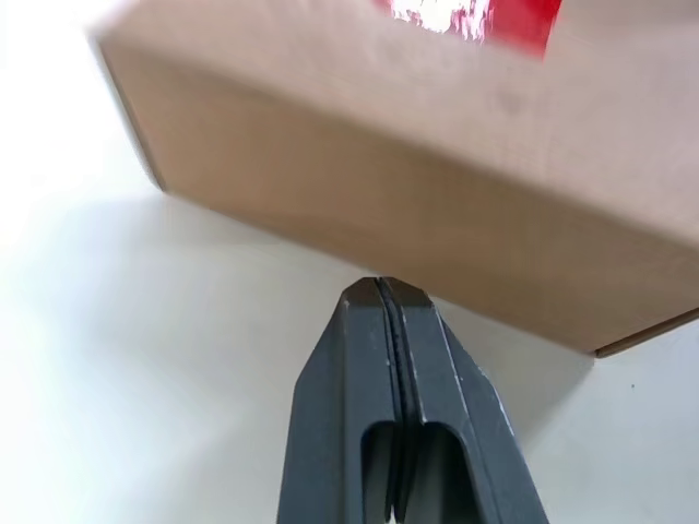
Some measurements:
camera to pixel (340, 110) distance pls Approximately 7.9 cm.
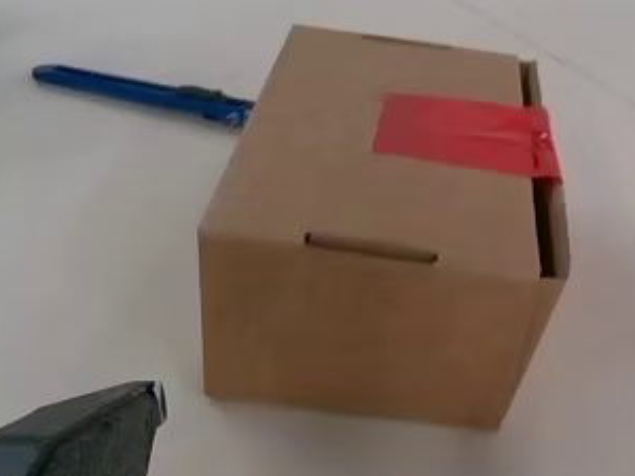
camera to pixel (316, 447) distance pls Approximately 22.9 cm.
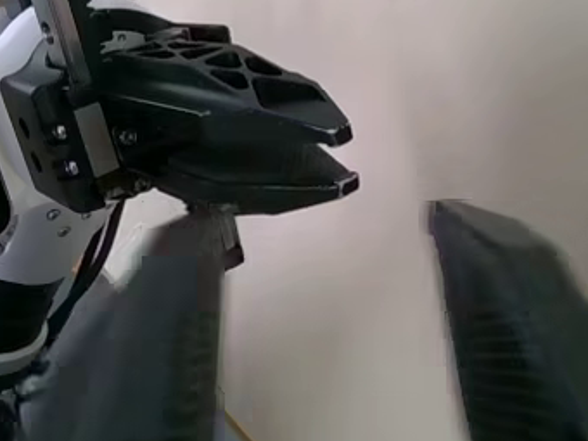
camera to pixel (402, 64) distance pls Approximately 31.2 cm.
